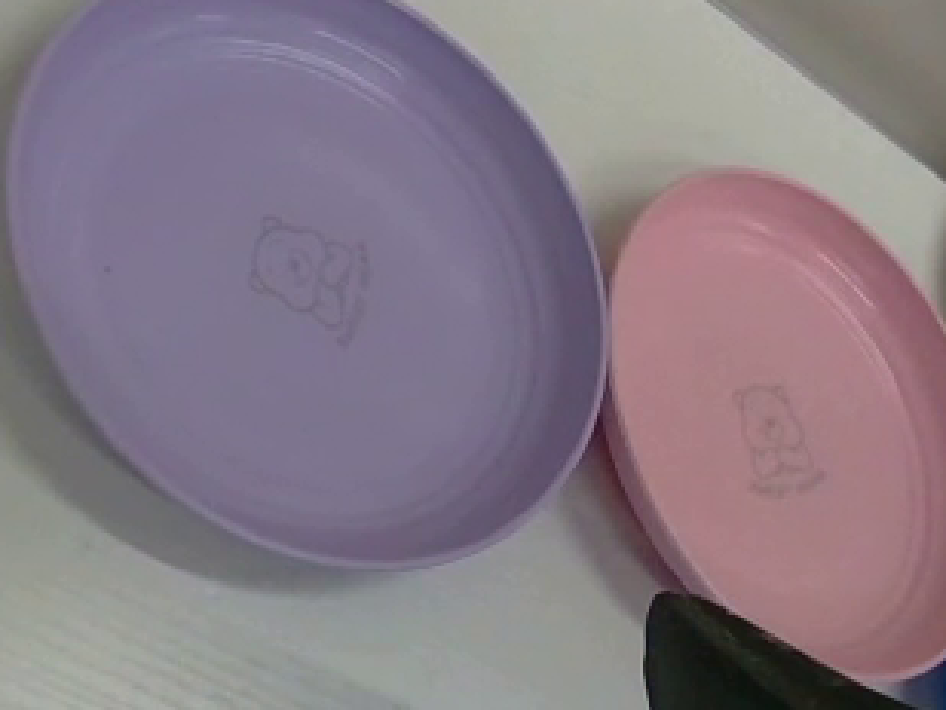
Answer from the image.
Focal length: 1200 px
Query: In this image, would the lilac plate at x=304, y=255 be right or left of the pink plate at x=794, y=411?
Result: left
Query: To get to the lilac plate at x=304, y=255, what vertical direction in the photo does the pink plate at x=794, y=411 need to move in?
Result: up
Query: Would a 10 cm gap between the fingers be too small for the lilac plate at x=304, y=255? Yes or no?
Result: yes
